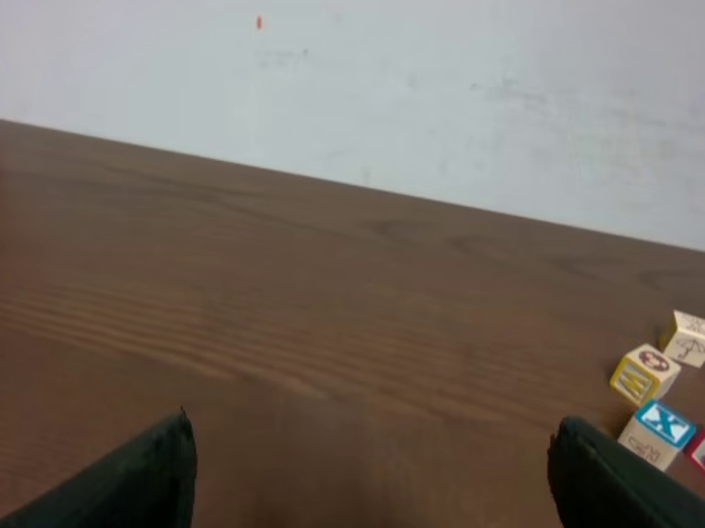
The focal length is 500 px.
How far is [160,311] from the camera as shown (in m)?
0.37

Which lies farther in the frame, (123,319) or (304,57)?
(304,57)

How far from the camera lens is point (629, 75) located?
505mm

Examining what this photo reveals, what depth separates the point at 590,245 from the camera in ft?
1.84

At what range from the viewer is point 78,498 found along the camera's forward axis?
65mm

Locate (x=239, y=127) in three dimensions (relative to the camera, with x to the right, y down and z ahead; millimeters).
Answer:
(-135, -164, 605)

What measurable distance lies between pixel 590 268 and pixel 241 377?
1.249 feet

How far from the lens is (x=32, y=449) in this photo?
26.6 centimetres

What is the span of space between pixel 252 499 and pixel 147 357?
12.7cm

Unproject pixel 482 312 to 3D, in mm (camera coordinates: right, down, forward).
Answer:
(111, 42, 422)

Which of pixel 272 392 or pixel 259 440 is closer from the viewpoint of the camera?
pixel 259 440

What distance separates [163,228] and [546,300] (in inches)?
14.24

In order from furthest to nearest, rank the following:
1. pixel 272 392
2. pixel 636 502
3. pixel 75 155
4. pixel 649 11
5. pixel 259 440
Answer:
pixel 75 155, pixel 649 11, pixel 272 392, pixel 259 440, pixel 636 502

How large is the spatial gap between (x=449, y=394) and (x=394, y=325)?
0.08m

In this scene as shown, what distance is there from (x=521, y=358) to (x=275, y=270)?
0.712ft

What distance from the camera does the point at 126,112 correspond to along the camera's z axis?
0.62 metres

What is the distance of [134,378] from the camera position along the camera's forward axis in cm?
31.6

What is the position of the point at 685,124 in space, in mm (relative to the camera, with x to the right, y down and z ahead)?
(361, -151, 519)

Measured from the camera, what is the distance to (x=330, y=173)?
2.022 ft

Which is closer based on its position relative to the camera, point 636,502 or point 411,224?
point 636,502

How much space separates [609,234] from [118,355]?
54.5cm

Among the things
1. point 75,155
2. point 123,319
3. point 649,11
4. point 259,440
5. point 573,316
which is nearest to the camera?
point 259,440

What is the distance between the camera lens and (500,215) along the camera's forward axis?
23.62 inches
